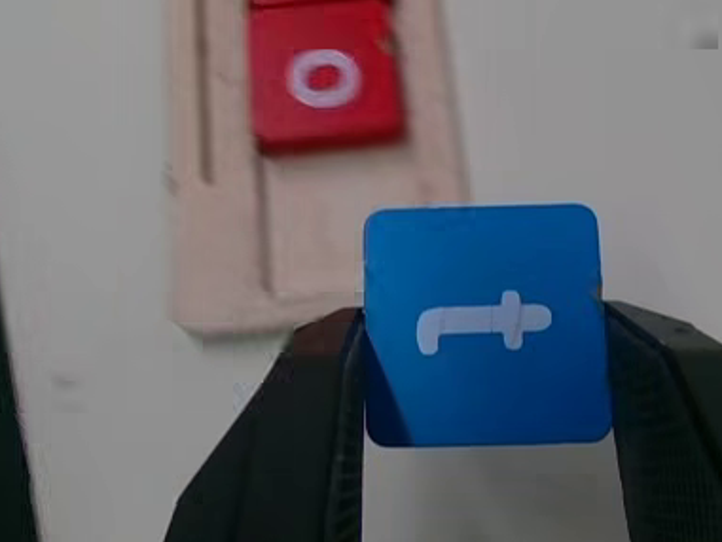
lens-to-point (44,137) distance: 167 millimetres
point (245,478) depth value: 67 millimetres
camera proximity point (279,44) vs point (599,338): Point (599,338)
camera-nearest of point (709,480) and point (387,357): Point (709,480)
